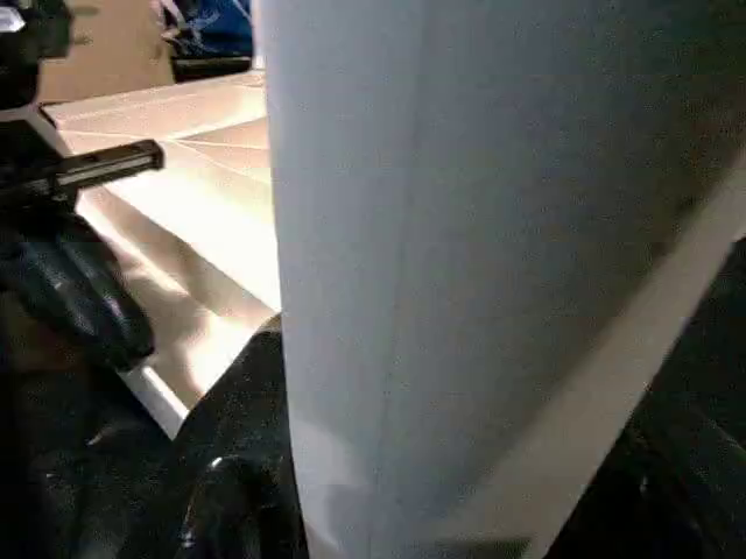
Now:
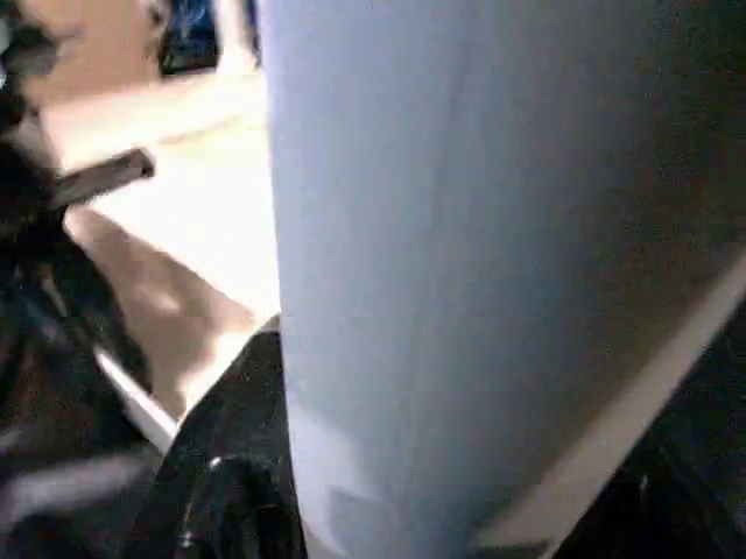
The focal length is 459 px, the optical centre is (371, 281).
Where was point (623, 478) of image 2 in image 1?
on the gripper
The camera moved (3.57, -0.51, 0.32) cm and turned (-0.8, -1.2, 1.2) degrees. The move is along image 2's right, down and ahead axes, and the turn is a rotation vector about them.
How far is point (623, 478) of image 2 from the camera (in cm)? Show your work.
Same point in image 1: it moves with the camera, so can't triangulate
Depth ≈ 7.1 cm
